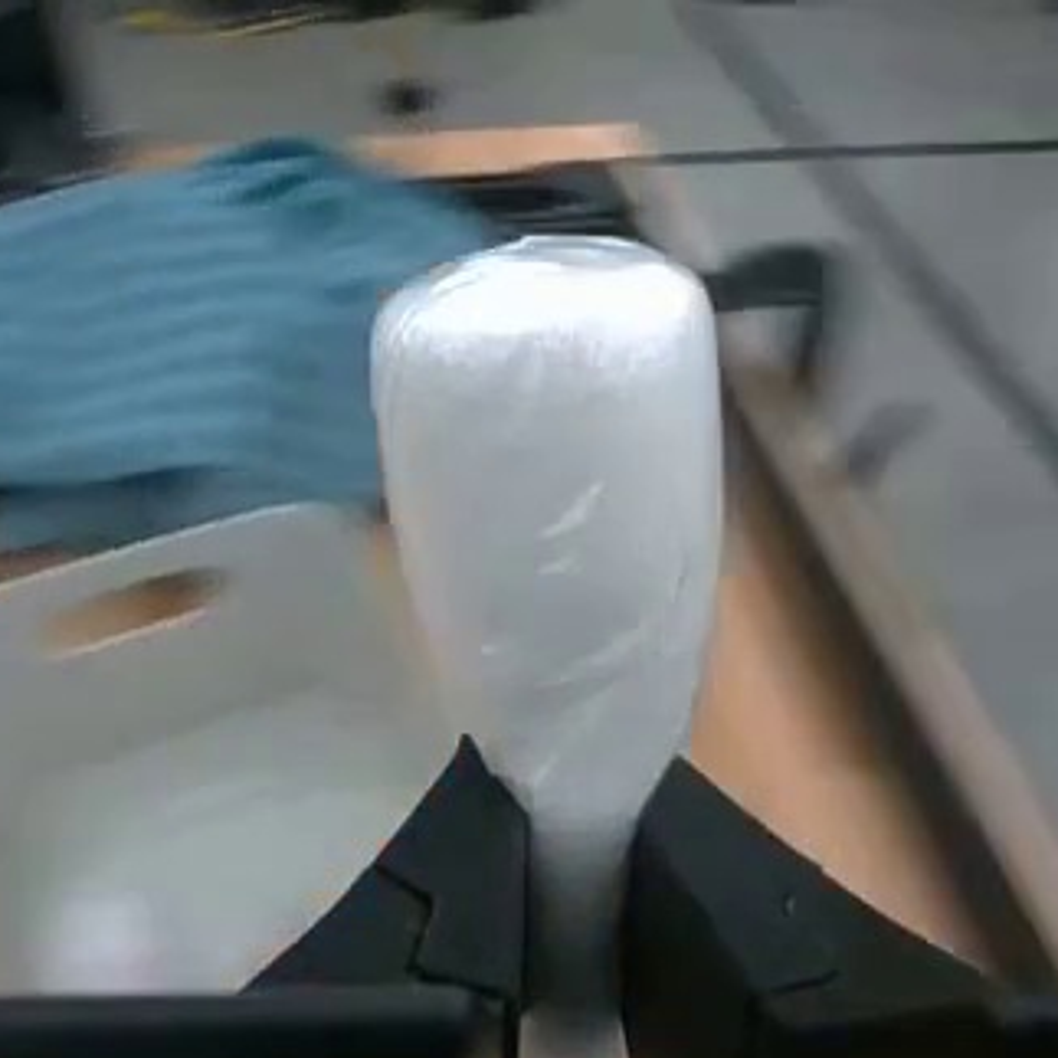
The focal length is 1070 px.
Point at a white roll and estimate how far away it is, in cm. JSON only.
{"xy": [542, 345], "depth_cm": 8.5}
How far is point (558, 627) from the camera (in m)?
0.090
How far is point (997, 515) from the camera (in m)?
1.791
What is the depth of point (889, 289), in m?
2.288
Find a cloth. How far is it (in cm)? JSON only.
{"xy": [83, 355], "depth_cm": 37.7}
